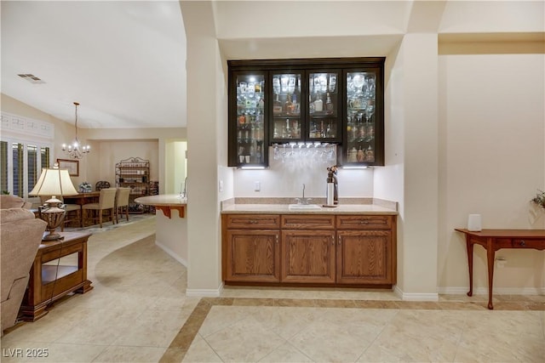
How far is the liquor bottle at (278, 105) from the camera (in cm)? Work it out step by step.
Endpoints: (277, 94), (277, 113)
True size ~ 24.3 cm
Size in pixels = 113 - 94 = 19 px
Focal length ~ 260 px
Distance from the camera = focal length * true size / size in pixels = 260 * 24.3 / 19 = 332.5 cm
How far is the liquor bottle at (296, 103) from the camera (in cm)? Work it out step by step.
Endpoints: (296, 94), (295, 115)
True size ~ 26.4 cm
Size in pixels = sqrt((296 - 295)**2 + (115 - 94)**2) = 21 px
Distance from the camera = focal length * true size / size in pixels = 260 * 26.4 / 21 = 326.9 cm
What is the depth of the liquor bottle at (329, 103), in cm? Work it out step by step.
Endpoints: (329, 92), (329, 114)
True size ~ 27.9 cm
Size in pixels = 114 - 92 = 22 px
Distance from the camera = focal length * true size / size in pixels = 260 * 27.9 / 22 = 329.7 cm
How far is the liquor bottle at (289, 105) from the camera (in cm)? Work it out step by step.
Endpoints: (287, 94), (290, 114)
True size ~ 25.0 cm
Size in pixels = sqrt((290 - 287)**2 + (114 - 94)**2) = 20 px
Distance from the camera = focal length * true size / size in pixels = 260 * 25.0 / 20 = 325.0 cm
